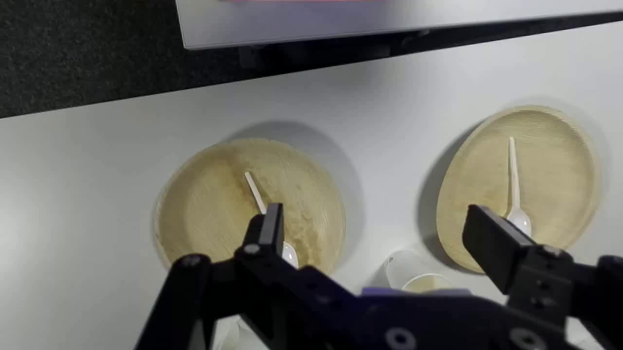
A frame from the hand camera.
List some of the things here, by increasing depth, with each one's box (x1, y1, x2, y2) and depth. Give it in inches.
- white cup: [385, 250, 453, 293]; 17.4 in
- round wooden plate: [155, 139, 346, 273]; 17.8 in
- white plastic spoon: [245, 172, 298, 268]; 18.3 in
- round wooden plate: [437, 105, 601, 272]; 18.9 in
- white plastic spoon: [506, 137, 531, 237]; 19.2 in

